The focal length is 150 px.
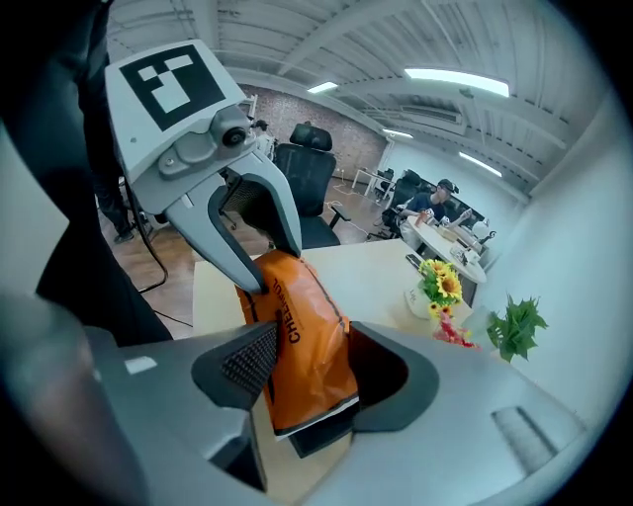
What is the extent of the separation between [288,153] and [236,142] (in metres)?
1.161

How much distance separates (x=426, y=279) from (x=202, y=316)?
0.609 meters

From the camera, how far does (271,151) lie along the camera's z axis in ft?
7.303

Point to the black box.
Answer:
(321, 432)

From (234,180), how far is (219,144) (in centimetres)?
3.4

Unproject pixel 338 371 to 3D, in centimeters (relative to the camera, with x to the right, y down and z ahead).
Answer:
(1.6, 8.5, 8.8)

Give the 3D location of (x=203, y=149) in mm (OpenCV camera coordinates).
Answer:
(-74, -66, 73)

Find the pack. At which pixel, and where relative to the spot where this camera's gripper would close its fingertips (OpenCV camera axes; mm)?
(307,346), offset (2, 7, -22)

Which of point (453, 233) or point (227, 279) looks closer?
point (227, 279)

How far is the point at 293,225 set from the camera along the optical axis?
0.471ft

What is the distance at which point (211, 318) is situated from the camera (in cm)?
26.6

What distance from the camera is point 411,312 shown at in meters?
0.422

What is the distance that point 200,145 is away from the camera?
71 mm

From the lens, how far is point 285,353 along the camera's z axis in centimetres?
9.8

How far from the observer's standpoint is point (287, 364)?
94 mm

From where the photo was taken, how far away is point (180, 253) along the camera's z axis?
4.010 ft

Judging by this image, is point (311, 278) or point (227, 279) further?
point (227, 279)

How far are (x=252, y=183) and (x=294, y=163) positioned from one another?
115.1 centimetres
